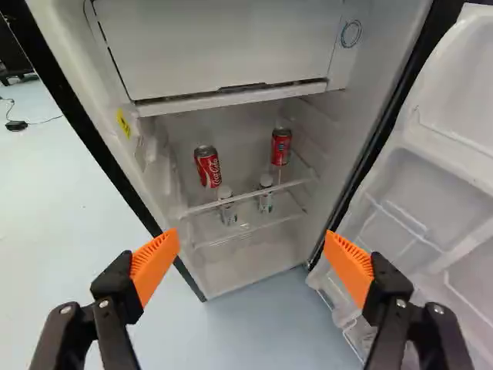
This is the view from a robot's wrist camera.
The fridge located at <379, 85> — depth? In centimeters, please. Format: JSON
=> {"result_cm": 30.7}
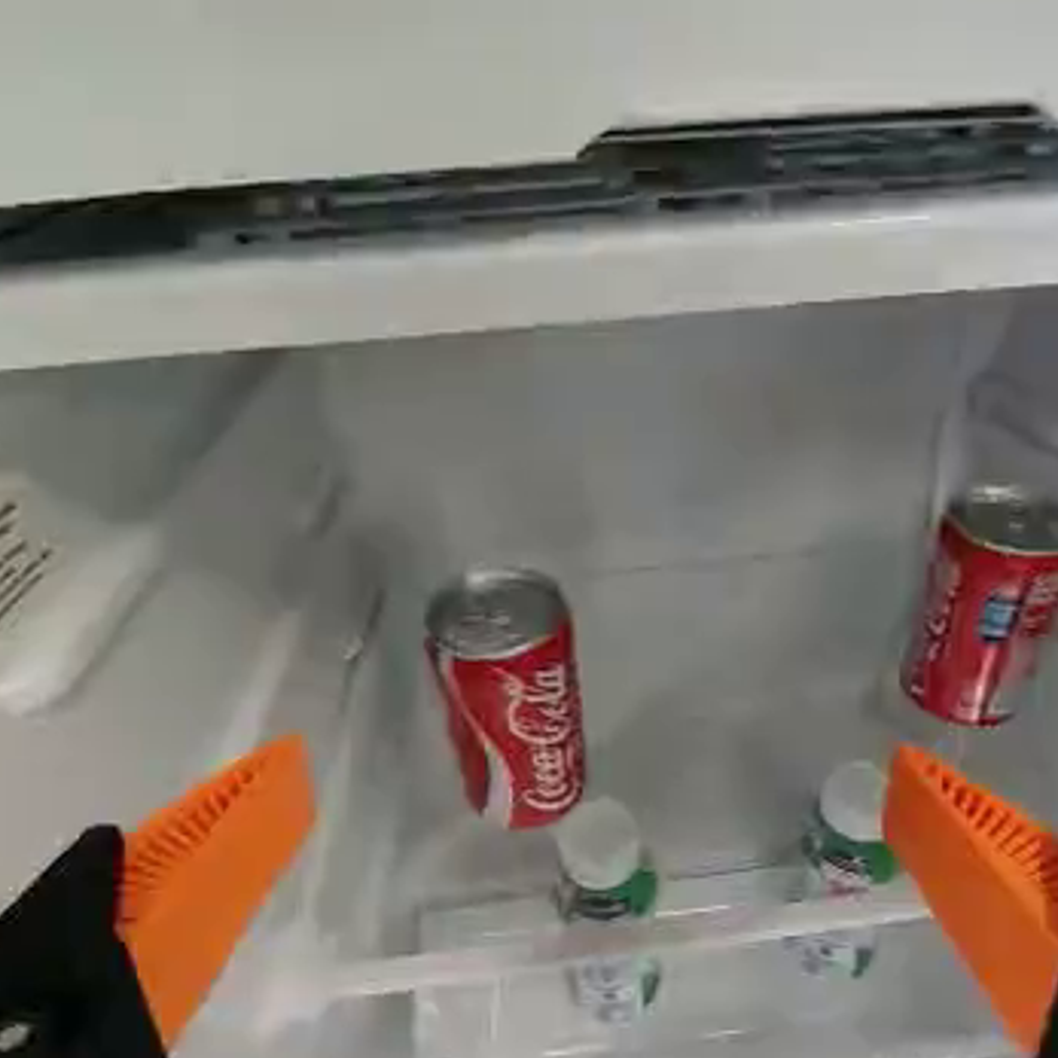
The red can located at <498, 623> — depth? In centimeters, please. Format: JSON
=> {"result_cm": 27.5}
